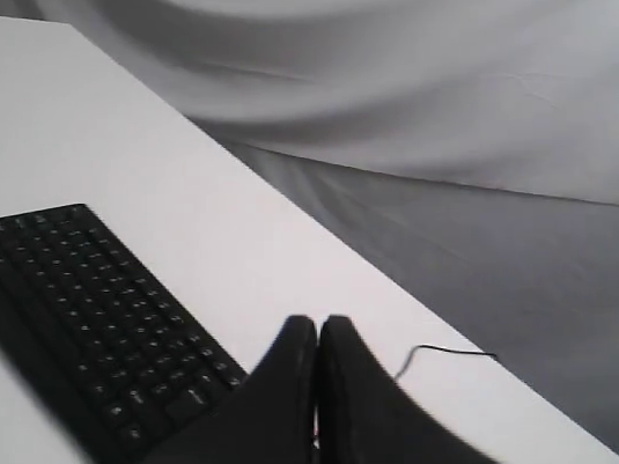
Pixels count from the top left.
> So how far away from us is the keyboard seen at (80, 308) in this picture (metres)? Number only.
0.491
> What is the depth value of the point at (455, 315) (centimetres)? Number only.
126.6
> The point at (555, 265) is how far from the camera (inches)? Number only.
44.4
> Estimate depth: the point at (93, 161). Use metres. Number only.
0.729
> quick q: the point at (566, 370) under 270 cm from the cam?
yes
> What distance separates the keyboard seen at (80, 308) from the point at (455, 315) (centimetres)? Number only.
94.0
